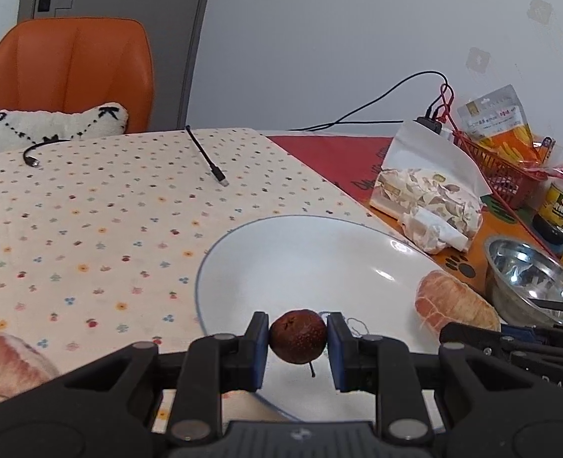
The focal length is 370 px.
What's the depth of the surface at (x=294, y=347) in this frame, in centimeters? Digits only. 13.7
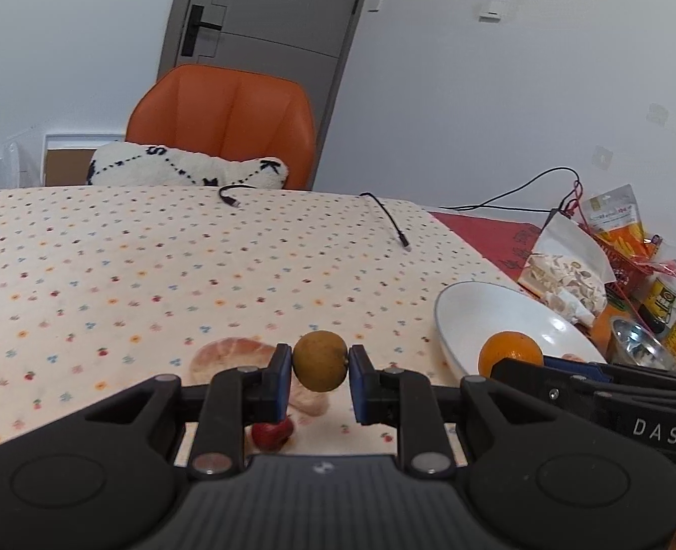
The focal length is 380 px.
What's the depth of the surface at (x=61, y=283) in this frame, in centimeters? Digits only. 24.3
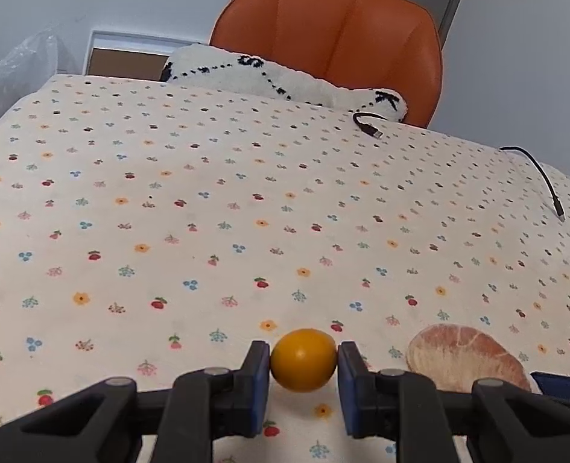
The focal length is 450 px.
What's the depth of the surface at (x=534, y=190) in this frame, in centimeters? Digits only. 47.7
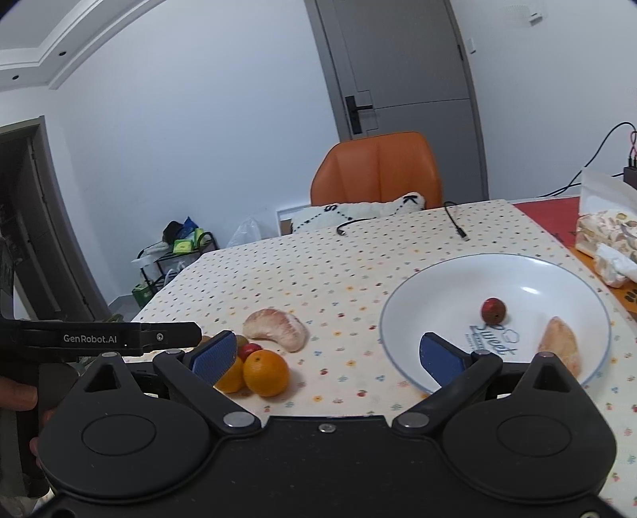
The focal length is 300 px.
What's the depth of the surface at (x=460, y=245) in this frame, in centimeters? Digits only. 41.4
